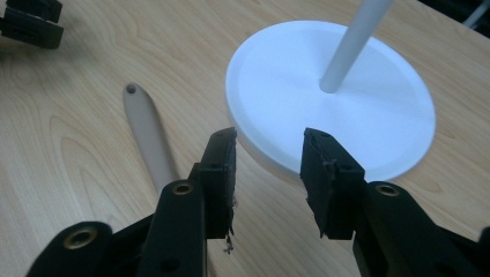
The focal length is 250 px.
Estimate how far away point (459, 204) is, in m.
0.209
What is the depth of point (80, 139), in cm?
22.1
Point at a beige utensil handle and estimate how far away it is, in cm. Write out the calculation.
Position in the image: (141, 112)
Edges: (136, 141), (163, 131)
Apparent span = √((163 - 136)² + (141 - 131)²) = 29 px
Actual span ≈ 2.4 cm
Distance = focal length · actual span / apparent span = 250 · 2.4 / 29 = 20.7 cm
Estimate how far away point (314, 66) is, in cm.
26.8
